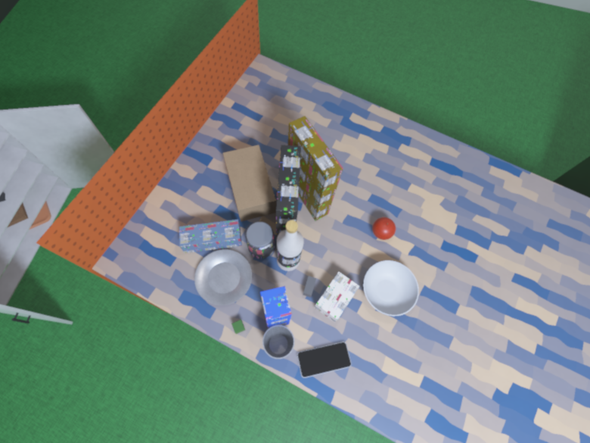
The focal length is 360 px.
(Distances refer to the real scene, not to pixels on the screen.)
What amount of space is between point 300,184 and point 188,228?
387 mm

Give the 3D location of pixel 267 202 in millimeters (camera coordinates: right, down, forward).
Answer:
(-89, -61, 1154)

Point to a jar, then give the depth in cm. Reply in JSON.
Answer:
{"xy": [260, 240], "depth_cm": 107.6}

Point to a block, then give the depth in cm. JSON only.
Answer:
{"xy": [309, 286], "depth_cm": 112.0}

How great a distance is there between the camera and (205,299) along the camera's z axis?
110.6cm

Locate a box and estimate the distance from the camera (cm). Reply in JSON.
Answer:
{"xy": [209, 236], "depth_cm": 113.0}

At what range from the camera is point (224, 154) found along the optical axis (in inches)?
47.83

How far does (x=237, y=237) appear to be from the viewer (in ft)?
3.72

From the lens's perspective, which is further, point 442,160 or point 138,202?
point 442,160

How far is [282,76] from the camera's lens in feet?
4.87

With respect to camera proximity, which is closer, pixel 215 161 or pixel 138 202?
pixel 138 202

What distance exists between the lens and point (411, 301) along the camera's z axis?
111.6 centimetres

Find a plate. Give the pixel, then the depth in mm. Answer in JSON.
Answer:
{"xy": [223, 277], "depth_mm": 1148}

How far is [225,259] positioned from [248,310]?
18.0cm

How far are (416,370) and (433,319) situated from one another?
6.61 inches

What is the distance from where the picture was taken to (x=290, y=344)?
3.367 ft

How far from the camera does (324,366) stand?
1.06m

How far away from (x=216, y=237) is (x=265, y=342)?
35.4 cm

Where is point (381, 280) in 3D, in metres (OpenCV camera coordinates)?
(0.281, 0.192, 1.169)

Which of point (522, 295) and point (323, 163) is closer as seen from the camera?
point (323, 163)

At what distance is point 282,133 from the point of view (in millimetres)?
1375
